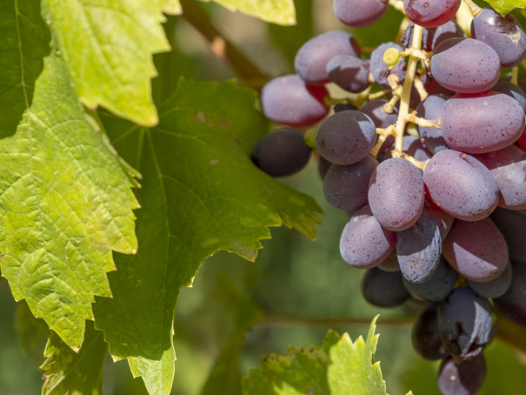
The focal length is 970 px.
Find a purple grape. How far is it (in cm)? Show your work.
Location: (482, 122)
Endpoints: (441, 124), (524, 119)
Size in pixels = √((524 − 441)² + (124 − 119)²) = 83 px
Physical size ≈ 2.5 cm
Depth = focal length × physical size ÷ size in pixels = 970 × 2.5 ÷ 83 = 29.2 cm
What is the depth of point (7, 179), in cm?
29.5
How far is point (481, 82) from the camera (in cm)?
28.8
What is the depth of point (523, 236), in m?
0.322
